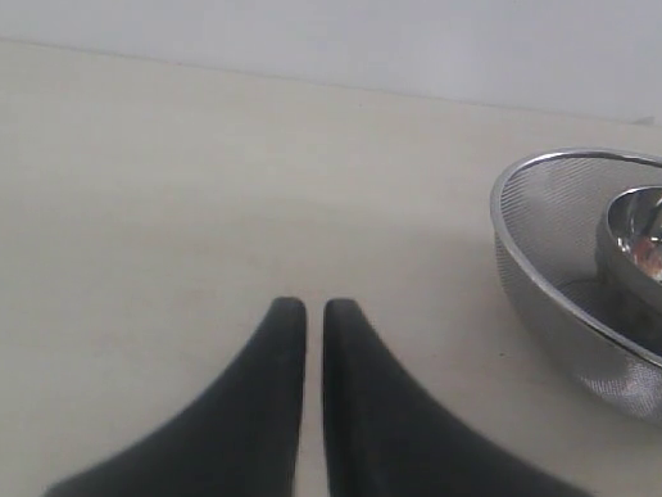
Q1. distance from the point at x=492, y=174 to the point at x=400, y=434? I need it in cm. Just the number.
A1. 47.5

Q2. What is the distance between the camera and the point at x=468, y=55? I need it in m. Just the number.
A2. 0.606

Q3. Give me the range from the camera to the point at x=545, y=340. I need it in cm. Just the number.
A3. 32.2

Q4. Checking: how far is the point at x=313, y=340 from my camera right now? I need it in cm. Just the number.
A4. 10.1

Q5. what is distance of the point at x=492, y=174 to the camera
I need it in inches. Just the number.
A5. 20.5

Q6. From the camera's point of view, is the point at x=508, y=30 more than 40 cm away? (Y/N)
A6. Y.

